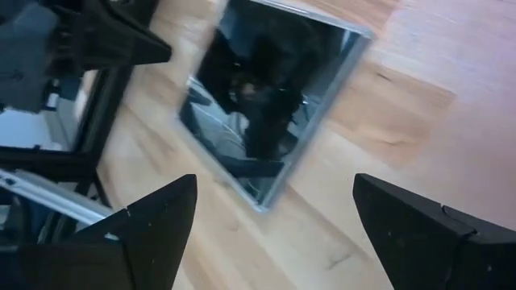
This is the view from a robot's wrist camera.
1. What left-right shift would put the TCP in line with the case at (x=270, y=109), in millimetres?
1 millimeter to the left.
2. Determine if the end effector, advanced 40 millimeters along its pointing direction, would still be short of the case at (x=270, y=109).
Yep.
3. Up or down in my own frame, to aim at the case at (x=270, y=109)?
Up.
